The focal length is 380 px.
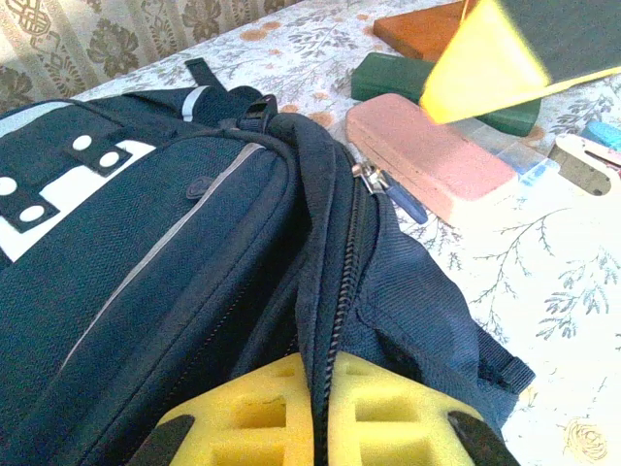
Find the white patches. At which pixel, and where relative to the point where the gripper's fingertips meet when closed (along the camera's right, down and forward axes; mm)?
[68, 194], offset (-165, -60, 155)

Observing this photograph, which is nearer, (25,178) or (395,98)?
(25,178)

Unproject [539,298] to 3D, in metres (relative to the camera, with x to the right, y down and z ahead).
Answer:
(0.158, 0.045, 0.263)

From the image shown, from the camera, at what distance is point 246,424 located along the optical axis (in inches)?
2.78

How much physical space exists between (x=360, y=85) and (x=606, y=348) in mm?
327

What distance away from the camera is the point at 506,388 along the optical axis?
214 millimetres

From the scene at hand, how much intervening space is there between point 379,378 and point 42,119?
13.95 inches

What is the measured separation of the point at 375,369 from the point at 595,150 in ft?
1.158

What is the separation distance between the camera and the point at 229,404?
0.225 ft

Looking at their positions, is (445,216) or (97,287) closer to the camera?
(97,287)

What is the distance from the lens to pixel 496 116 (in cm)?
37.5

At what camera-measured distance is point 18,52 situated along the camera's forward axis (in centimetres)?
42.6

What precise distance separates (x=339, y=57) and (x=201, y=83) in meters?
0.183

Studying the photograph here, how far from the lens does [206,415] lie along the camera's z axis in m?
0.064

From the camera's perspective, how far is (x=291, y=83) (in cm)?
46.2

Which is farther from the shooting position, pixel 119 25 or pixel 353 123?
pixel 119 25

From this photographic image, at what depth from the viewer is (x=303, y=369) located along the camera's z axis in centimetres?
8.0

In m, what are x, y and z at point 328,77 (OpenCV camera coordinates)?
(0.018, -0.195, 0.469)
